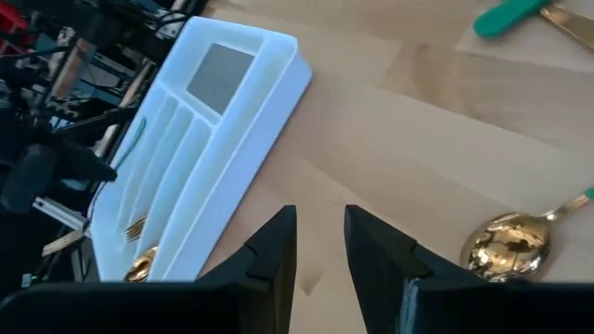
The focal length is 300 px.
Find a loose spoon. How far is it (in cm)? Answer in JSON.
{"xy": [510, 246], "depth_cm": 17.8}
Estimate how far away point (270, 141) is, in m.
0.333
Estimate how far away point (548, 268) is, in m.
0.168
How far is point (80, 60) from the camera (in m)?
1.636
